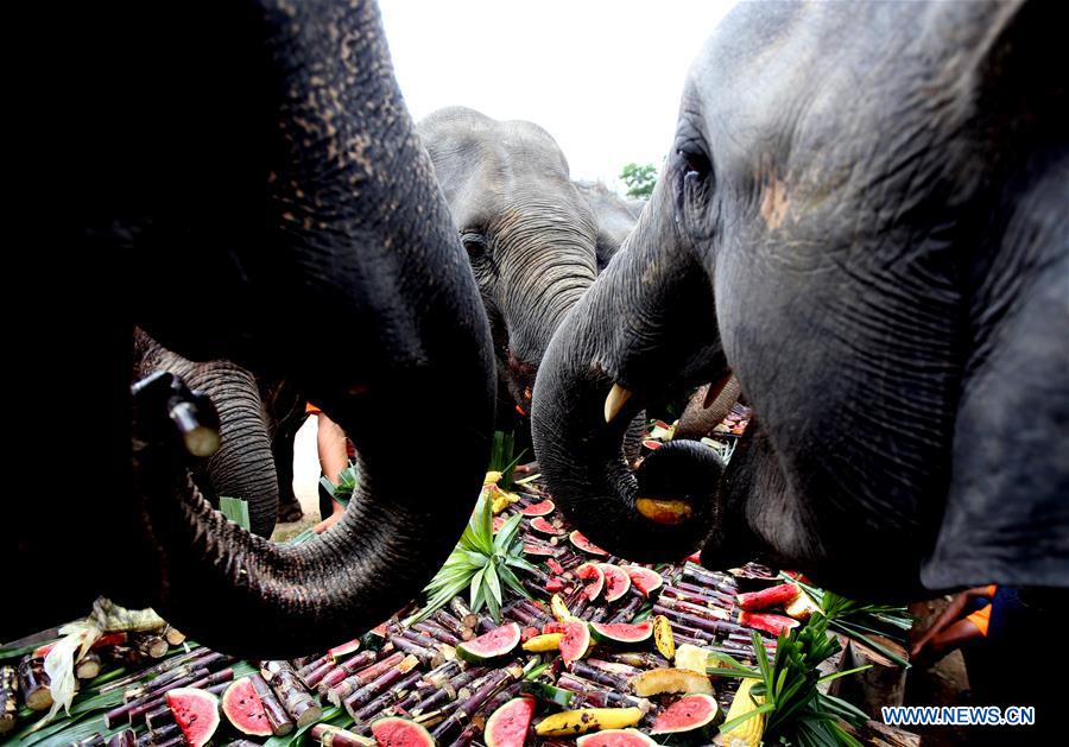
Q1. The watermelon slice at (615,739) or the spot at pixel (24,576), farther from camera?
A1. the watermelon slice at (615,739)

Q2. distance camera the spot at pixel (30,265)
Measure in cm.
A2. 70.6 cm

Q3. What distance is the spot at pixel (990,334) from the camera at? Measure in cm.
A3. 73.4 cm

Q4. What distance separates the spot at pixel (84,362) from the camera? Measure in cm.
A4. 75.1 cm

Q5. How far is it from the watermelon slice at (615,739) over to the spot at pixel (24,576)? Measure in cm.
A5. 107.1 cm

